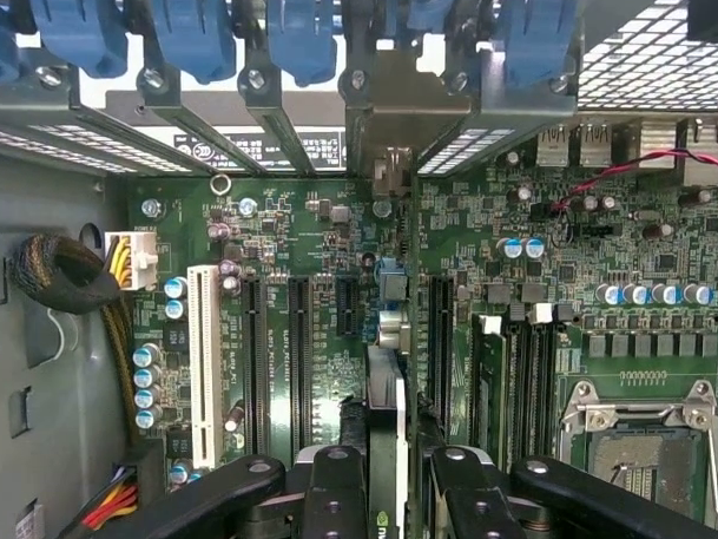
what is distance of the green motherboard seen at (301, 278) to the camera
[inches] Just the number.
8.0

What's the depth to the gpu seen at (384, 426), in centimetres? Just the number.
13.3

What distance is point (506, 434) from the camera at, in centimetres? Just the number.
21.0

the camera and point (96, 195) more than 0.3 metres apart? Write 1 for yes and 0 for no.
0

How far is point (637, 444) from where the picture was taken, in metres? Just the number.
0.212

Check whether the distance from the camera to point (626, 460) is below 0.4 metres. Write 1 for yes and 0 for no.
1

